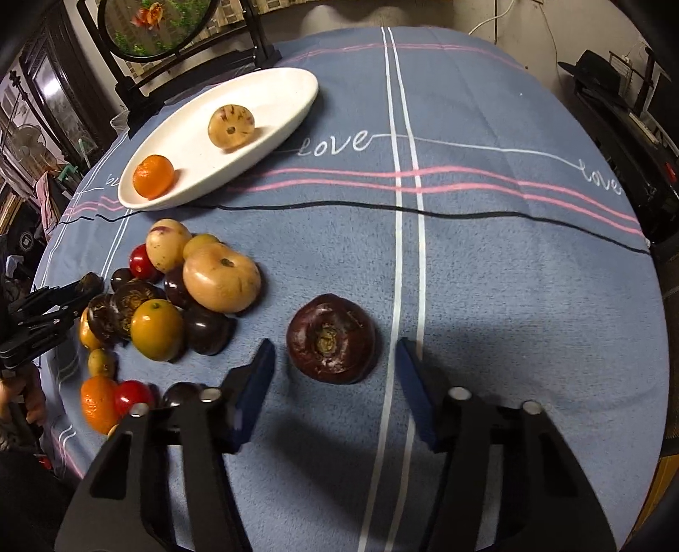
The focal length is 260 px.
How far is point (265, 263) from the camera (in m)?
0.16
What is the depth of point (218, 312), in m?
0.13
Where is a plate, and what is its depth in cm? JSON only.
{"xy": [279, 96], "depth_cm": 25.2}
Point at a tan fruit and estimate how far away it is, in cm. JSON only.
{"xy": [225, 280], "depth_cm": 12.7}
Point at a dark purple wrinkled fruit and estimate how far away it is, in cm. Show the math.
Pixel: (331, 334)
Edges: (329, 294), (332, 383)
Span in the image = sqrt((332 - 329)^2 + (383 - 294)^2) = 89 px
Physical span ≈ 4.2 cm
Depth = focal length * physical span / span in the image = 260 * 4.2 / 89 = 12.3 cm
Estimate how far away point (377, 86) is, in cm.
22.5
